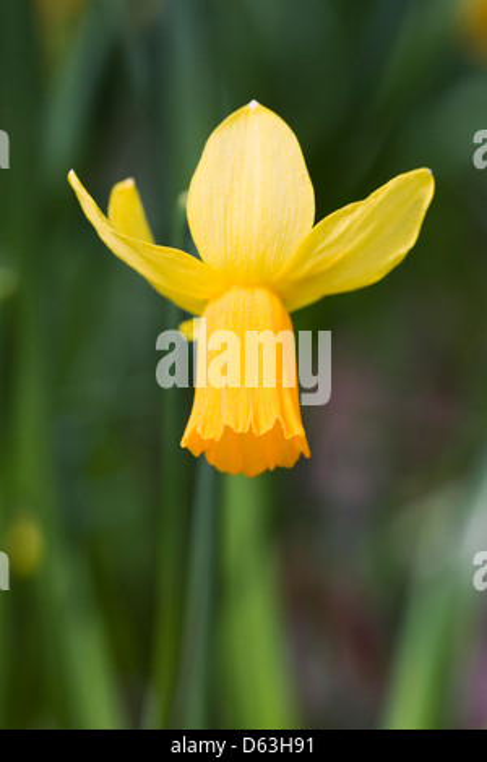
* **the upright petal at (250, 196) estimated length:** 27mm.
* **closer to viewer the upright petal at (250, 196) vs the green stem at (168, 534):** The upright petal.
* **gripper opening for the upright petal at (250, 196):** 19mm.
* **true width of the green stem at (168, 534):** 4mm.
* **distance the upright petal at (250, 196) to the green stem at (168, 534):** 67mm.
